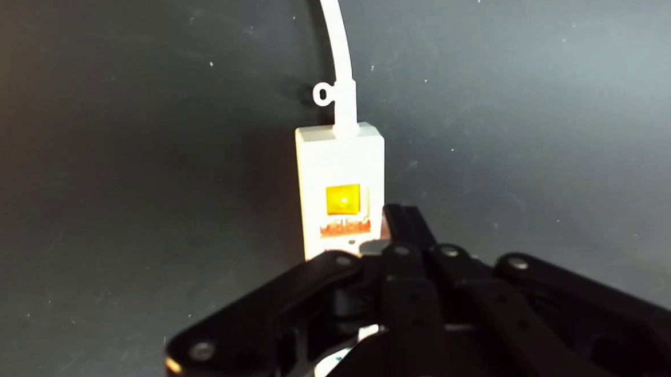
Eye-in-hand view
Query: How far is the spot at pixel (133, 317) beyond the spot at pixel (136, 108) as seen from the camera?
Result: 5.3 cm.
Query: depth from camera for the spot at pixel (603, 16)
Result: 27.9 cm.
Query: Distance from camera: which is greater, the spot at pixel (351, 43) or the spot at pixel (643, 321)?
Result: The spot at pixel (351, 43).
